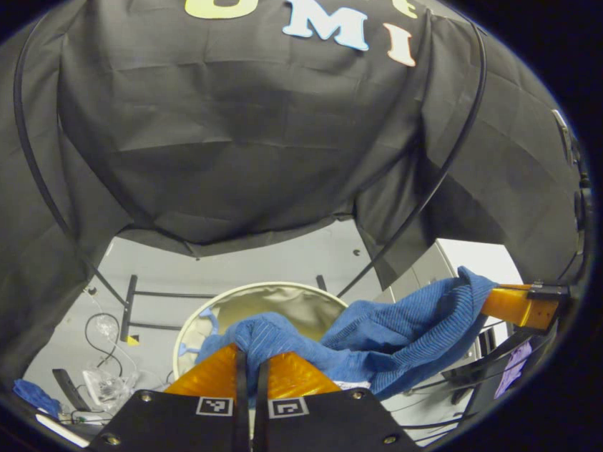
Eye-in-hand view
Checking: how far is the spot at pixel column 224, row 146 from my camera right now? Round it. Reply in plain English.
It's roughly 79 centimetres from the lens.
How far does the spot at pixel column 417, row 209 lie from the point of view of this shot? Round it. Reply in plain English.
Maybe 52 centimetres.
Tell me the distance between the camera and the spot at pixel column 337, row 138. Round it. Reply in plain English.
I'd estimate 94 centimetres.
Guess how far the spot at pixel column 105, row 355 is from the lens. Round it. Reply in plain English.
I'd estimate 51 centimetres.
